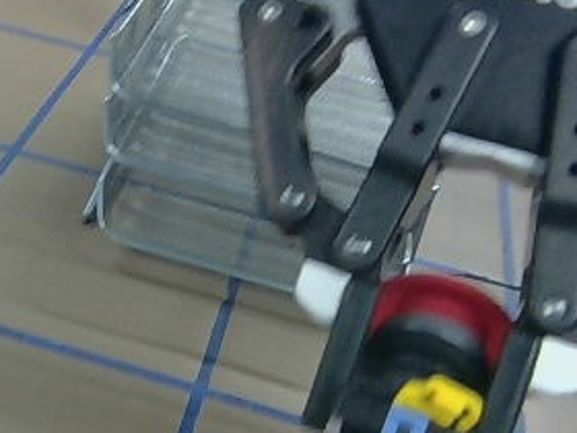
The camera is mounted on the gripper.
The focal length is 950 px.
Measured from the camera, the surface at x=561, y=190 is 8.4 inches away.
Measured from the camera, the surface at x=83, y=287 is 28.0 inches away.
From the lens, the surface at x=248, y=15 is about 9.6 inches away.
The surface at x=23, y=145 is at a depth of 32.3 inches.
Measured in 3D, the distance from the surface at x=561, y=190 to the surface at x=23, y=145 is 26.5 inches.
